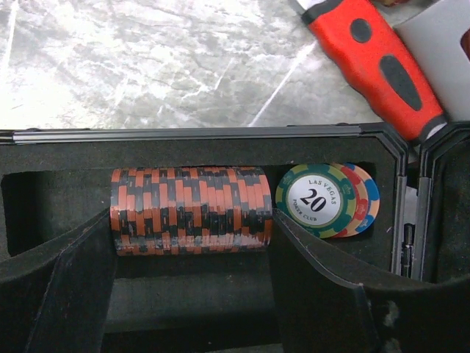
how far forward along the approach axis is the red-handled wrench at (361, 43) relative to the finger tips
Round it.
~9 centimetres

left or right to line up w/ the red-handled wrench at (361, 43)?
right

